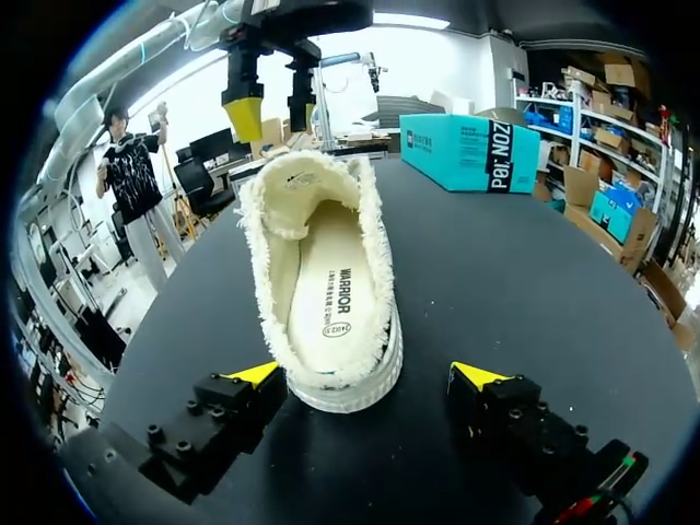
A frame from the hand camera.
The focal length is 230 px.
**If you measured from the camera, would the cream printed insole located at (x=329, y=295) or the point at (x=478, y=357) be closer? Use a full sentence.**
Out of the cream printed insole located at (x=329, y=295) and the point at (x=478, y=357), closest to the camera is the point at (x=478, y=357).

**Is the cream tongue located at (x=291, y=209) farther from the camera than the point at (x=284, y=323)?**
Yes.

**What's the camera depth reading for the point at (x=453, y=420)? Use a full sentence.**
Seen from the camera, the point at (x=453, y=420) lies at a depth of 0.104 meters.

